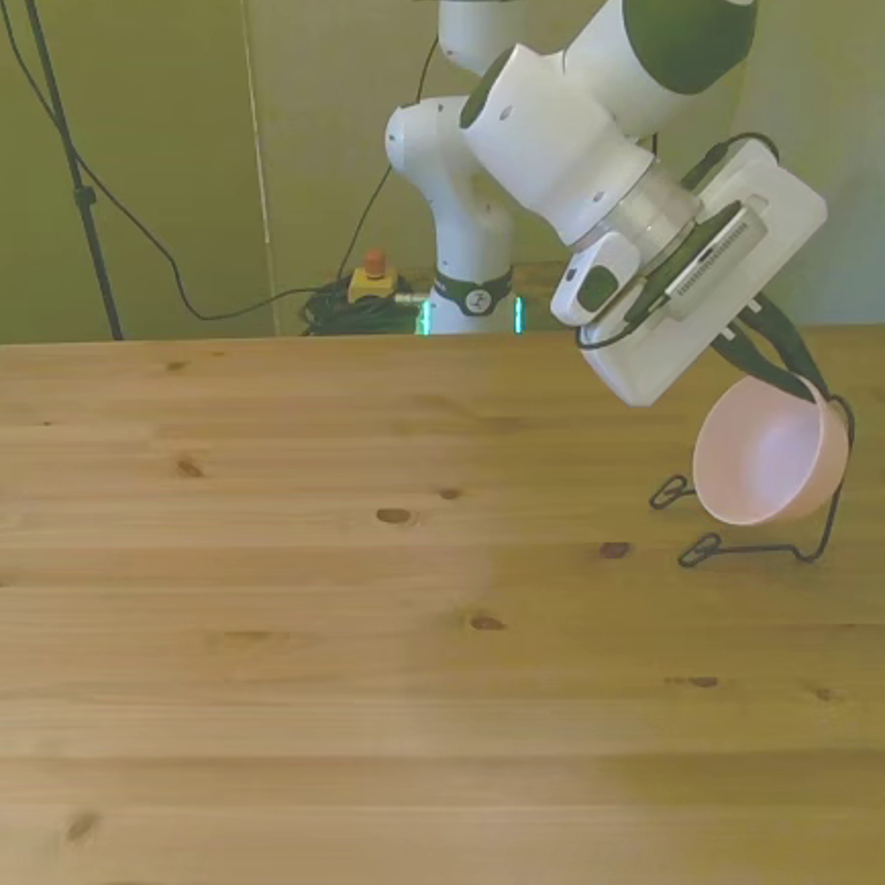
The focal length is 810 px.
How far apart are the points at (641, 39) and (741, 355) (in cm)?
23.6
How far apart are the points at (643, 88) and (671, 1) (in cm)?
6.0
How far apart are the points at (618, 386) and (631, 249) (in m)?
0.100
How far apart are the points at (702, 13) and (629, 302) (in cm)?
19.2
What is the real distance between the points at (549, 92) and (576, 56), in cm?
7.2
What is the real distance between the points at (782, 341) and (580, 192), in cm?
19.0
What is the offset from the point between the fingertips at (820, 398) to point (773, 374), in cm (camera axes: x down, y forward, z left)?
-1.8, -1.2, 4.1
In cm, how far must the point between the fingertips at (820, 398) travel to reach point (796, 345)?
5.0
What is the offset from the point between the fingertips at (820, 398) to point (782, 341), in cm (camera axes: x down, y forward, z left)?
-4.2, -1.5, 3.7
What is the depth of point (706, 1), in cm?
52.0
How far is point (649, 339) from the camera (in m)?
0.592
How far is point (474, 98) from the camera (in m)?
0.572
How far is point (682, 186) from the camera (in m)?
0.569
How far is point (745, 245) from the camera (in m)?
0.580
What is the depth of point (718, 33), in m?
0.528
